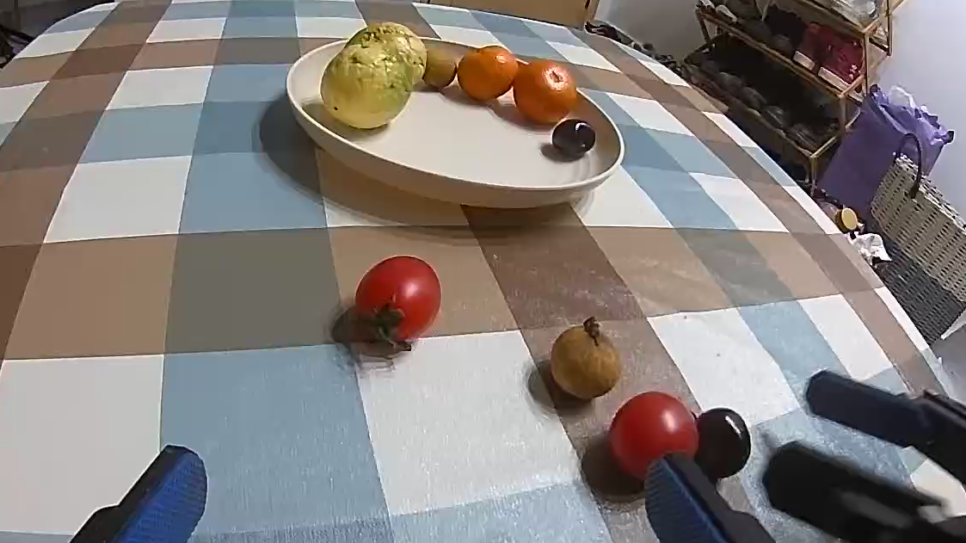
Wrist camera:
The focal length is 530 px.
> A point one quarter of the way from the brown fruit seen at (586,362) toward the stemmed tomato seen at (396,298) lies on which side of the brown fruit seen at (586,362), right or left?
left
> Looking from the bottom of the picture upward, is the stemmed tomato seen at (396,298) seen later than the dark plum?
yes
> From the camera's own point of view, is the dark plum toward its left or right?
right
> A speaker who always confuses left and right asks for 'the left one' of the stemmed tomato seen at (396,298) and the dark plum in this picture. Which do they actually want, the stemmed tomato seen at (396,298) or the dark plum?
the dark plum
> Suppose the shoe rack seen at (801,18) gets nudged to the left in the picture; would it end up more centred?
yes
